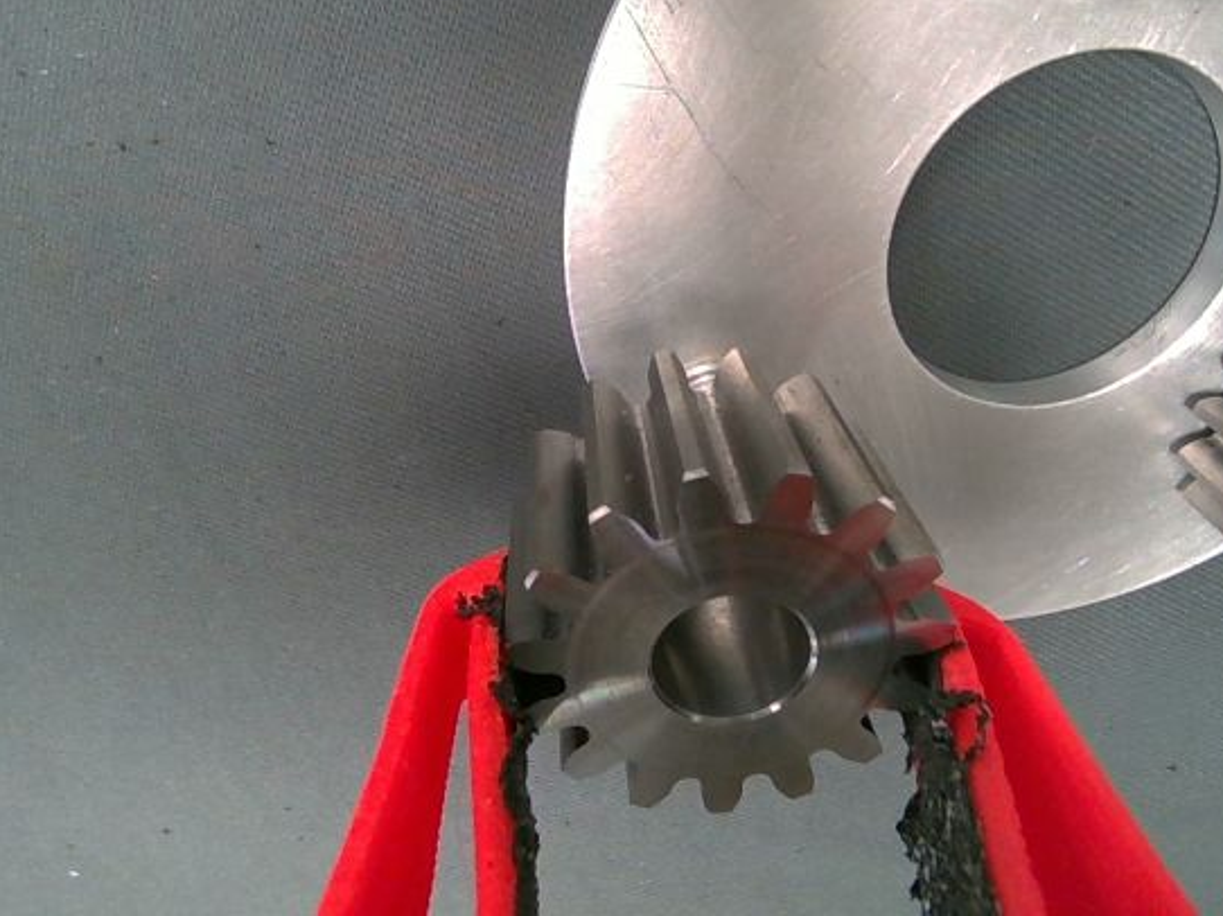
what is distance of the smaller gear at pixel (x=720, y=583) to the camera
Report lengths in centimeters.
7.6 centimeters
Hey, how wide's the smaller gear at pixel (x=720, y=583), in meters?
0.038 meters
